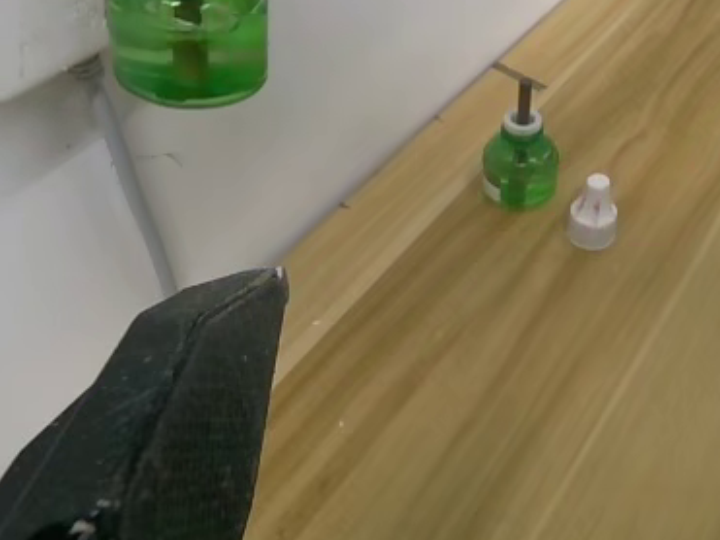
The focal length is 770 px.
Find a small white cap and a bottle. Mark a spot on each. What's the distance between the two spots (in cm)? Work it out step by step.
Small white cap: at (590, 216), depth ≈ 43.5 cm
Bottle: at (187, 41), depth ≈ 18.3 cm
Gap in the image plane ≈ 13.9 cm
Depth gap = 43.5 - 18.3 = 25.2 cm
Distance = sqrt(gap in the image plane^2 + depth gap^2) = sqrt(13.9^2 + 25.2^2) = 28.8 cm
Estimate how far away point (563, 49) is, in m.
0.573
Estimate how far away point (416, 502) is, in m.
0.343
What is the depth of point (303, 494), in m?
0.346
